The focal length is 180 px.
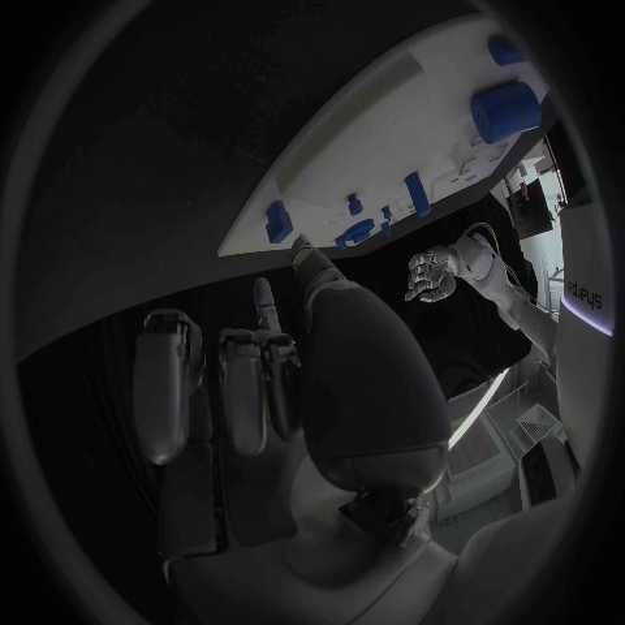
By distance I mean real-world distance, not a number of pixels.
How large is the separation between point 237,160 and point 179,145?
41mm

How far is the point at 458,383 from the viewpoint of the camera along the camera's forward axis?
1070mm

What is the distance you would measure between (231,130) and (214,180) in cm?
3.7

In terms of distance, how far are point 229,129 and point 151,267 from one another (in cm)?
15.2

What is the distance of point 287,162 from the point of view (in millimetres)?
105

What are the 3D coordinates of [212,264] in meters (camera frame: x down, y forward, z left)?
(-0.053, 0.229, 0.137)

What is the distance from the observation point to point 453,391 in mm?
1088

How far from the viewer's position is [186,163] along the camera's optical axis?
0.077 m

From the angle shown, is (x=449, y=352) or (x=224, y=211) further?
(x=449, y=352)

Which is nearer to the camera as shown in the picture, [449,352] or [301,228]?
[301,228]

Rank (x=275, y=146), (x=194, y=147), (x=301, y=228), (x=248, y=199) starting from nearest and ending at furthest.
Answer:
(x=194, y=147)
(x=275, y=146)
(x=248, y=199)
(x=301, y=228)

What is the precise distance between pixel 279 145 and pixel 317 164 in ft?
0.095

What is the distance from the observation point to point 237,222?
0.153 meters

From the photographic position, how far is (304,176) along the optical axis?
0.351ft

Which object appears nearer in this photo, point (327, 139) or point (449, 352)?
point (327, 139)

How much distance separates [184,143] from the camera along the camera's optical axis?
0.212 ft

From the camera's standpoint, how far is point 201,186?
100 millimetres

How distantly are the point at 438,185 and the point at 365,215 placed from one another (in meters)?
0.137

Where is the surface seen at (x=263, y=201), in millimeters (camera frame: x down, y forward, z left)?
(-76, 138, 38)

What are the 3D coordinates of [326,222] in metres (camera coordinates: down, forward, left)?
(-0.102, 0.238, -0.026)

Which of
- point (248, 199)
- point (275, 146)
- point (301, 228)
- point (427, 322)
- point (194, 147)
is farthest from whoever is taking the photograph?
point (427, 322)

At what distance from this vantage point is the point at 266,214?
161mm

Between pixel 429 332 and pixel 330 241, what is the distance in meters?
1.003
